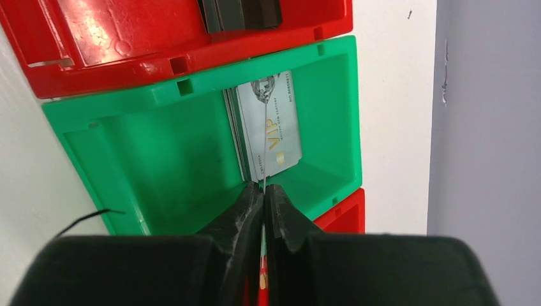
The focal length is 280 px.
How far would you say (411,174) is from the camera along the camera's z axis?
45.5 cm

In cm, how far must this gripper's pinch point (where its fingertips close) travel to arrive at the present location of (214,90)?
5.6

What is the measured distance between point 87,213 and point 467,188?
1.847 ft

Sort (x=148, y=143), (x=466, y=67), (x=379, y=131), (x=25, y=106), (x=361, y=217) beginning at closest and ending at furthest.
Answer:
(x=25, y=106)
(x=148, y=143)
(x=361, y=217)
(x=379, y=131)
(x=466, y=67)

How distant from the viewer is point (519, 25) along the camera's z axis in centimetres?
34.9

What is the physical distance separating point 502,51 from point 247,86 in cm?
38.4

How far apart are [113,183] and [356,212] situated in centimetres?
18.1

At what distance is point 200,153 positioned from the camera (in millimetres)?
218

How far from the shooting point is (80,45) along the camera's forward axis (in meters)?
0.157

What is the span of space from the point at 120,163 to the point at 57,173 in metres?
0.053

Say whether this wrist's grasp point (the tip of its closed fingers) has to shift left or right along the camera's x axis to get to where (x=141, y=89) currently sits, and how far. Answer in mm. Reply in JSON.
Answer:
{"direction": "left", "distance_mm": 51}

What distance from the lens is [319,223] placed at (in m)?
0.204

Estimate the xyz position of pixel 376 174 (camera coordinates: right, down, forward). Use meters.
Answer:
(0.154, 0.032, 0.389)

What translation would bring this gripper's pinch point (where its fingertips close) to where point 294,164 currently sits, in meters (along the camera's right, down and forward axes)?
(0.027, -0.007, 0.113)

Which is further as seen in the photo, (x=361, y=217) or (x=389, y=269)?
(x=361, y=217)

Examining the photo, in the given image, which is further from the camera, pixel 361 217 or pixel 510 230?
pixel 510 230

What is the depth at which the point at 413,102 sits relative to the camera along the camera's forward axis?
0.404 metres

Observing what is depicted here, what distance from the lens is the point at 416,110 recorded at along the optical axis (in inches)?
16.38

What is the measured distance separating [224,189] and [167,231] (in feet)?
0.188

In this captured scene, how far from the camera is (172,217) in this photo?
0.216 metres

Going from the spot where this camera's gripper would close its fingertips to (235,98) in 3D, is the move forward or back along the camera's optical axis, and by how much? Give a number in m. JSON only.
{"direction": "forward", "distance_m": 0.062}

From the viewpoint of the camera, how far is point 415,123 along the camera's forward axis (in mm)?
422

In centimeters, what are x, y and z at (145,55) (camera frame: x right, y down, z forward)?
(-8.0, -6.2, 17.7)

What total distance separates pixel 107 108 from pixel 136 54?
6.8 centimetres

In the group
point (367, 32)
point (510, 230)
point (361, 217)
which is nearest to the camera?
point (361, 217)

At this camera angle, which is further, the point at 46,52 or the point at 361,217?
the point at 361,217

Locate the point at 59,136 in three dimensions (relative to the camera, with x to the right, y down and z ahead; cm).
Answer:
(-10.6, -0.8, 13.8)
